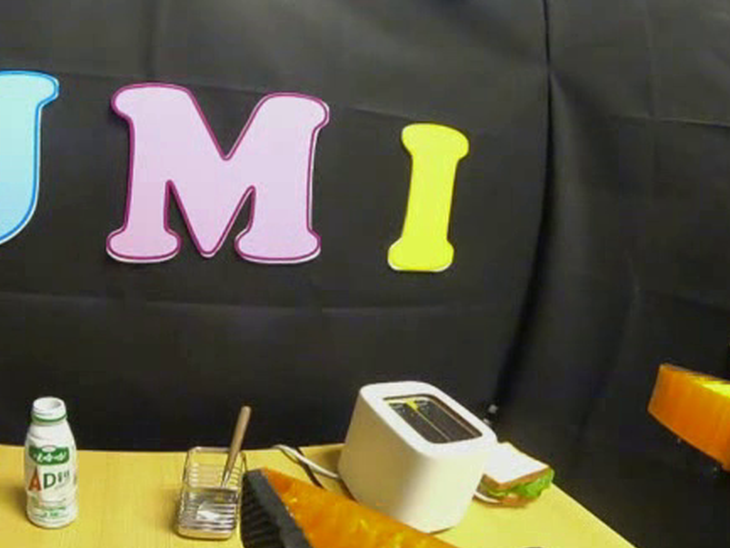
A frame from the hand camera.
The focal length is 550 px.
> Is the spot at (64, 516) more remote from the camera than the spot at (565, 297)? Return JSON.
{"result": false}
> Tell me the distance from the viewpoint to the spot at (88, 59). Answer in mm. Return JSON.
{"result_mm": 664}
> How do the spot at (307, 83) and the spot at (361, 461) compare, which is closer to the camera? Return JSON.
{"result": "spot at (361, 461)"}
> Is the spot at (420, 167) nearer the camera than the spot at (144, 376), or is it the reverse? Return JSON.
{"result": "spot at (144, 376)"}
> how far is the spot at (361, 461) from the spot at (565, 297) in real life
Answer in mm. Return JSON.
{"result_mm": 675}
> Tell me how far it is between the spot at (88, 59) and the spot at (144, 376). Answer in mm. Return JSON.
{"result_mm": 581}
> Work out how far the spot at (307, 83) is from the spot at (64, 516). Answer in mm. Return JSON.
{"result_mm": 812}
